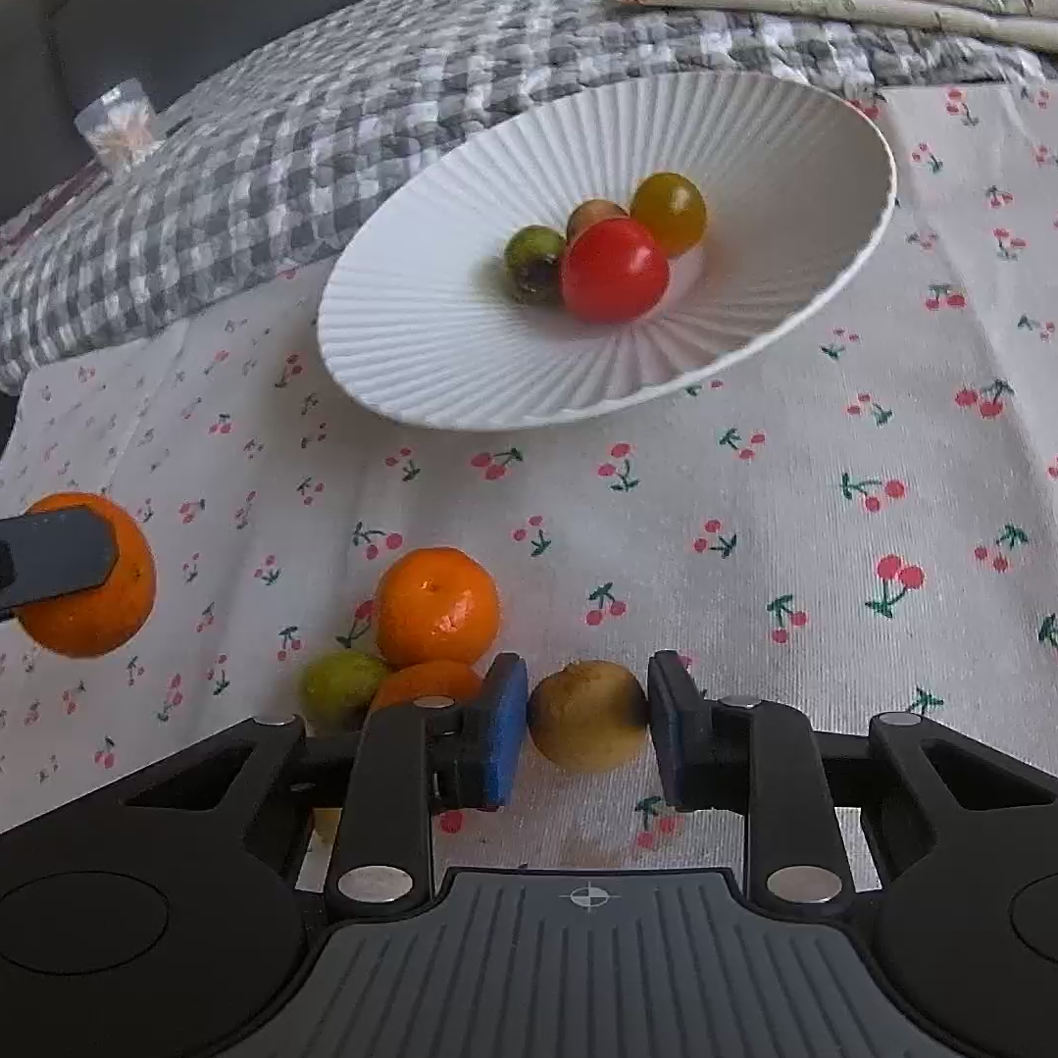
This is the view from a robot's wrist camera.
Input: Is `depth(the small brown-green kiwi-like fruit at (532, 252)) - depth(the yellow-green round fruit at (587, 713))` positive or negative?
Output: positive
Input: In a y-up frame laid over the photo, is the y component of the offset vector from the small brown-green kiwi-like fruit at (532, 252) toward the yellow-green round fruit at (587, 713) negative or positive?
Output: negative
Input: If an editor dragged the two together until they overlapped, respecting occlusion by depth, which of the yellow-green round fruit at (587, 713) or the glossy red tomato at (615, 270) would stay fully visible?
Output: the yellow-green round fruit
